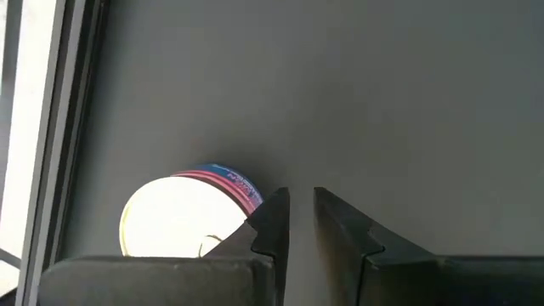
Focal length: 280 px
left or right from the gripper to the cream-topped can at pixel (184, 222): left
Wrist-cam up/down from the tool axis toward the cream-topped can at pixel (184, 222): down
